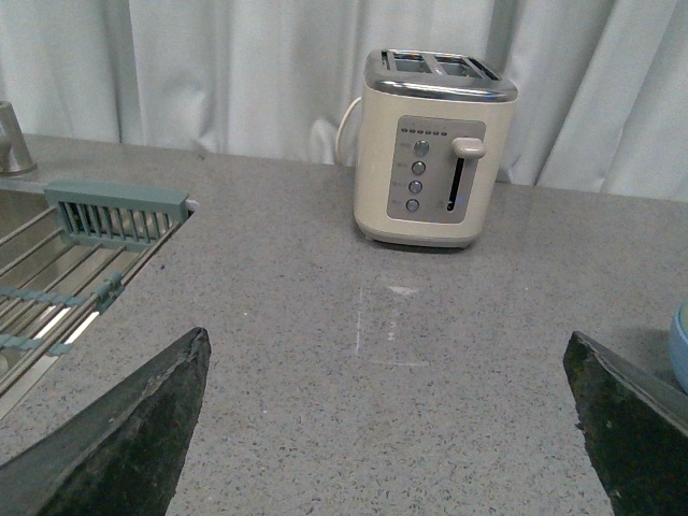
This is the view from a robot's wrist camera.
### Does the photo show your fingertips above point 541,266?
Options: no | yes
no

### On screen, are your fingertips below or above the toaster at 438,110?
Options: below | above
below

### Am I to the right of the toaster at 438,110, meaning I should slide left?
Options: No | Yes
No

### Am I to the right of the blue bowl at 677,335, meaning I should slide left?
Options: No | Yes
No

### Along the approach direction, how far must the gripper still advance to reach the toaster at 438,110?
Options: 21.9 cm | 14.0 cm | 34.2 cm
34.2 cm

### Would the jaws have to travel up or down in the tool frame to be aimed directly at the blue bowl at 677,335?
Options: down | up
down

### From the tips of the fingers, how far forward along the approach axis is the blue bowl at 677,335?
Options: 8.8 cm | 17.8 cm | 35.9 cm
17.8 cm

